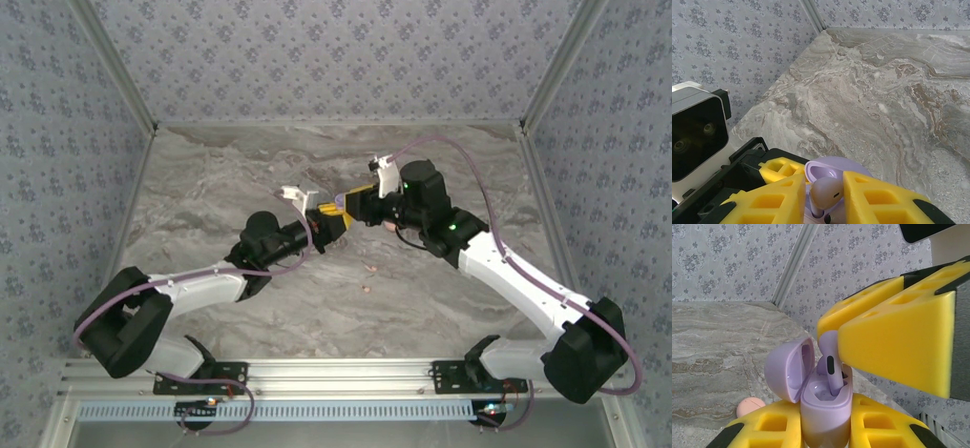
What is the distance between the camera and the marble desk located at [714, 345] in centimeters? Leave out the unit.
40.9
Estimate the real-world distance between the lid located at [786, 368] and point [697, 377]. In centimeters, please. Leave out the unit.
34.1
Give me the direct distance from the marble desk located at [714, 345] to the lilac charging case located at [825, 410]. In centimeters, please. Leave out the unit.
42.5
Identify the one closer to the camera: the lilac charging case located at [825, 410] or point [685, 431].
lilac charging case located at [825, 410]
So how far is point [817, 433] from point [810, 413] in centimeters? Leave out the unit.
0.8
